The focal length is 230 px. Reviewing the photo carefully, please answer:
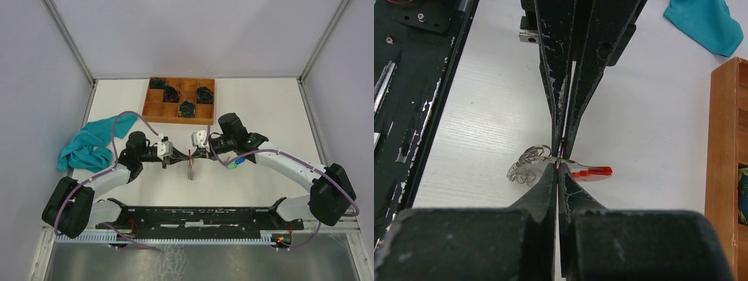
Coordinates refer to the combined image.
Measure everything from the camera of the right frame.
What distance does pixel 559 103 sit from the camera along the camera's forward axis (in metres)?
0.138

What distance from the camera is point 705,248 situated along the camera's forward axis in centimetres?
3.0

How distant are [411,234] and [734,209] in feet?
1.195

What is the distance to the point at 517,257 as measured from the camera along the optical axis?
0.031 meters

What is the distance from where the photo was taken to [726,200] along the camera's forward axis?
305 millimetres

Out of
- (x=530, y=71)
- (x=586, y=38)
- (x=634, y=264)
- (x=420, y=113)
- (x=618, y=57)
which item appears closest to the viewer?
(x=634, y=264)

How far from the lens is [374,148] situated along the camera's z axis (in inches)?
10.76

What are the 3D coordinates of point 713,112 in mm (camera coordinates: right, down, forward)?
(250, -47, 371)

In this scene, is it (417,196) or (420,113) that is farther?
(420,113)

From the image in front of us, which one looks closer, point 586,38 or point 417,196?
point 586,38

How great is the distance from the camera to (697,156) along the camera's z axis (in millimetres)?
356

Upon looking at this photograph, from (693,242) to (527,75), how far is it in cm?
33.1

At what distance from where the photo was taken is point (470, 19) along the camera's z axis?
1.117 feet

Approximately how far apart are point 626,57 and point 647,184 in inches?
8.03

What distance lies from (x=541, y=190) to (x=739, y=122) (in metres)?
0.414

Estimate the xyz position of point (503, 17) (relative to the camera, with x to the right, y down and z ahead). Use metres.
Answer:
(-0.089, -0.192, 0.351)

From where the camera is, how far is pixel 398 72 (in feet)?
0.982
